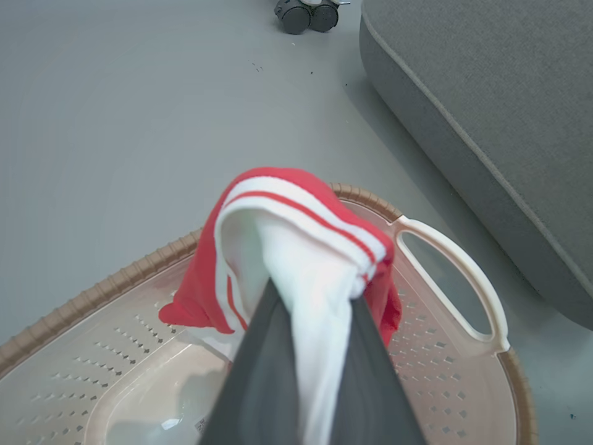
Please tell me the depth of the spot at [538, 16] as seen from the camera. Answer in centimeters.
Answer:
25.2 centimeters.
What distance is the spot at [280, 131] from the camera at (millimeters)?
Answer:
432 millimeters.
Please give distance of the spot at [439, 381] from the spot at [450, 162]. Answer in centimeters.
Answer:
27.0 centimeters.
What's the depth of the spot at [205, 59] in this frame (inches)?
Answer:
17.7 inches.
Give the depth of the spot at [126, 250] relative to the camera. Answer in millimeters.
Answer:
312 millimeters.
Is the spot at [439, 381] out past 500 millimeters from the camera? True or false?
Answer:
False.
